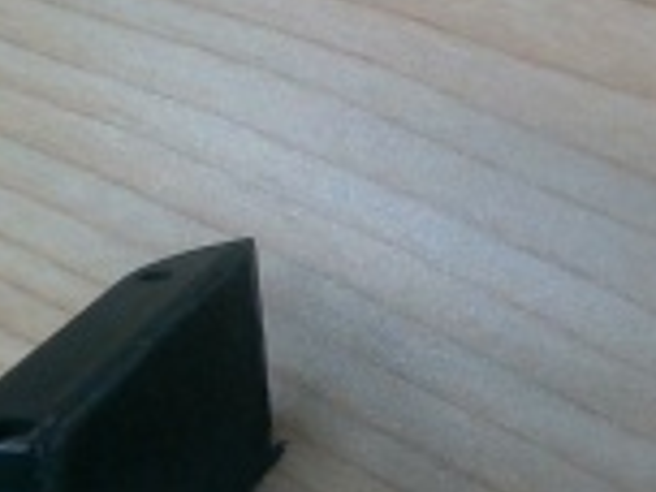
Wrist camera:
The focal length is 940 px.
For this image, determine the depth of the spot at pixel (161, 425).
7.5 cm
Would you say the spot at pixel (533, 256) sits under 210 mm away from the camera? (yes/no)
Yes
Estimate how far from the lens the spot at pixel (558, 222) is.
11.0 cm
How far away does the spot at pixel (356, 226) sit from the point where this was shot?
11.6 cm
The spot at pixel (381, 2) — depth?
13.2 cm
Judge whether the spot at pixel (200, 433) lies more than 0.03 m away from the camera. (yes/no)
Yes
